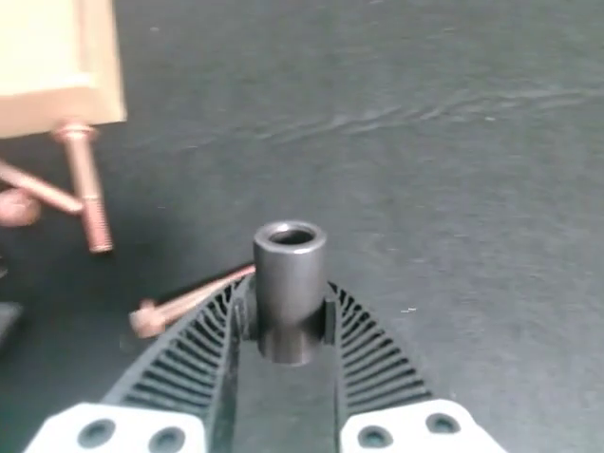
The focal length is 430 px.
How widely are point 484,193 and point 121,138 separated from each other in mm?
214

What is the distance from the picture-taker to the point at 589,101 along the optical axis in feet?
0.897

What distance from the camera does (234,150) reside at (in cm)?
25.1

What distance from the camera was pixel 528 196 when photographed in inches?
10.06

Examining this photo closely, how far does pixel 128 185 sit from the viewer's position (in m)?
0.242

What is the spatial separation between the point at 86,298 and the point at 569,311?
26.1cm

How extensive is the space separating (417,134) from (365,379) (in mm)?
200

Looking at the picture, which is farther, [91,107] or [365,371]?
[91,107]

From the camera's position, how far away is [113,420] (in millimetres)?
75

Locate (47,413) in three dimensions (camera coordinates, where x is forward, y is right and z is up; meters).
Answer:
(0.213, -0.125, -0.092)

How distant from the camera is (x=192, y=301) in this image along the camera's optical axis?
221 millimetres

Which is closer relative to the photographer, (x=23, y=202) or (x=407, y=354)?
(x=407, y=354)

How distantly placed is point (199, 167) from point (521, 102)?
0.663 feet

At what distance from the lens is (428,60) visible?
0.901ft

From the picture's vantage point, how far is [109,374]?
0.219 metres

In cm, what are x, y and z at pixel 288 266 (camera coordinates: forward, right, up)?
(11.0, -0.4, -1.0)

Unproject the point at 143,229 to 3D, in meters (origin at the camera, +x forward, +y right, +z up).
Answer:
(0.238, -0.087, -0.002)

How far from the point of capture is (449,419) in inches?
3.07

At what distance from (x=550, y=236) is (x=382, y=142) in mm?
110

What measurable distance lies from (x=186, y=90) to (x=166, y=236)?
0.294 feet
